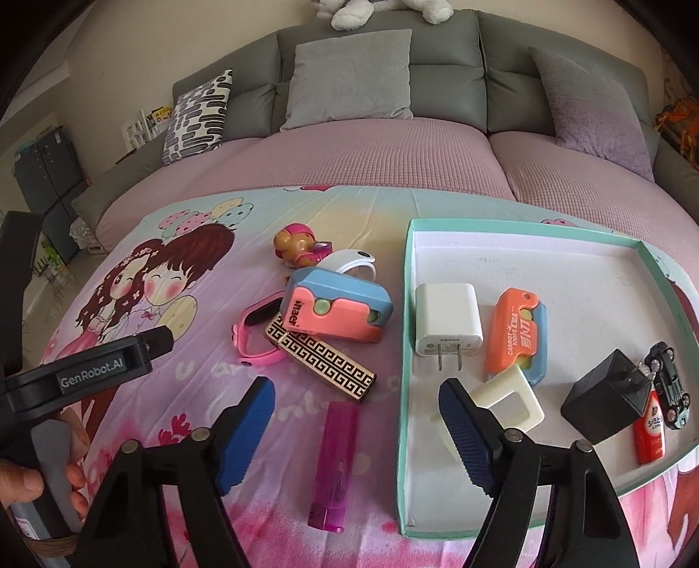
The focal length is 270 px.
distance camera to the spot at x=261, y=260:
26 centimeters
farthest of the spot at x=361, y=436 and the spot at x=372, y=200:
the spot at x=372, y=200
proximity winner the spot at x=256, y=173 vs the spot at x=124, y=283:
the spot at x=124, y=283
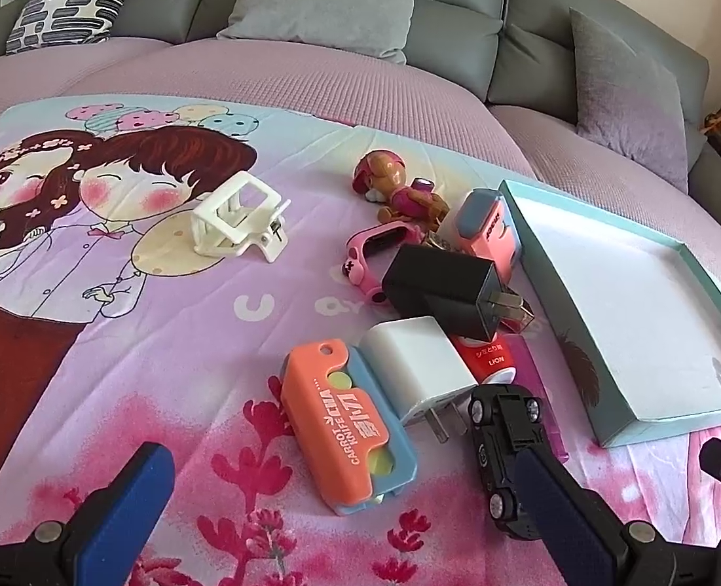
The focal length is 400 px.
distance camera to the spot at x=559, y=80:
82 centimeters
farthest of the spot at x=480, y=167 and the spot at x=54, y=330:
the spot at x=480, y=167
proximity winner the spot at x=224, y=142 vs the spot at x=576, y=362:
the spot at x=576, y=362
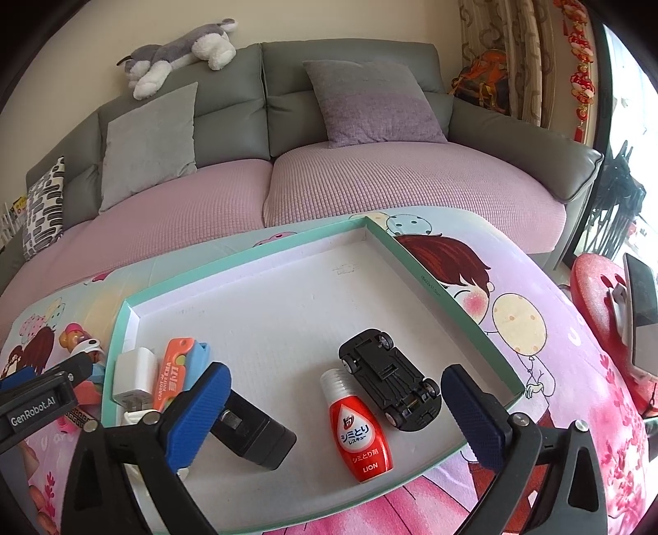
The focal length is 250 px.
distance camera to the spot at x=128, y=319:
20 centimeters
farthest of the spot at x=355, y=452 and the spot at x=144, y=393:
the spot at x=144, y=393
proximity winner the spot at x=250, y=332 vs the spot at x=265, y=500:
the spot at x=265, y=500
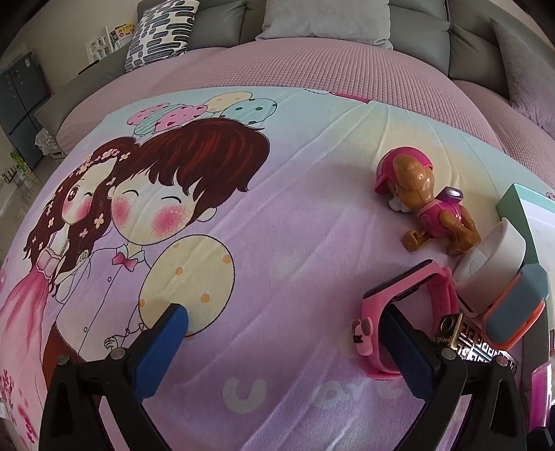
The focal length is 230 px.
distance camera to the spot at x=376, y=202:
13 centimeters
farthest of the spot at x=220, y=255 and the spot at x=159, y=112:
the spot at x=159, y=112
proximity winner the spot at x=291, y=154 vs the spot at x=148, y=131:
the spot at x=291, y=154
